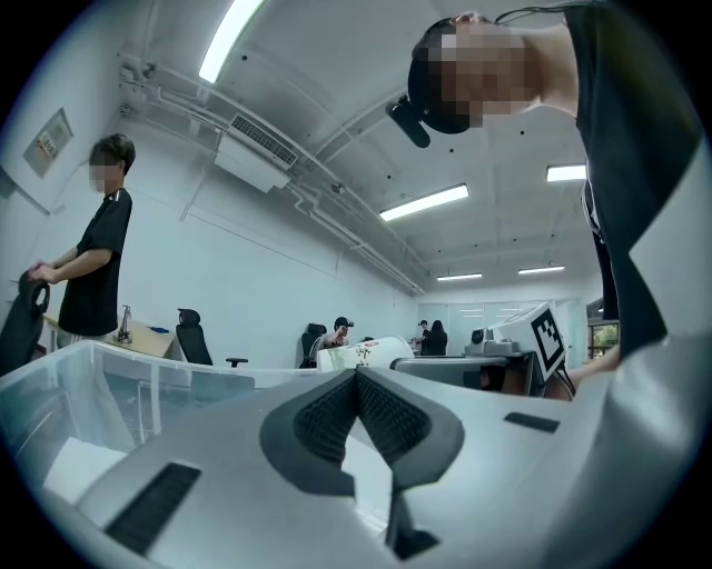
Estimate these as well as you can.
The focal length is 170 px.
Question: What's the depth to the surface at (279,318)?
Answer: 238.6 centimeters.

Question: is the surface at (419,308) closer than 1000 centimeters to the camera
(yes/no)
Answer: Yes.

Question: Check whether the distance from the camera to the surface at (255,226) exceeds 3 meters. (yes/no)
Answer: No.

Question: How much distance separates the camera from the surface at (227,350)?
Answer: 176.0 centimeters.

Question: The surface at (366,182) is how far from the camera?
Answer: 273.6 centimeters.

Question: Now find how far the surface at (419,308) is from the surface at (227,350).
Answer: 553.9 centimeters.

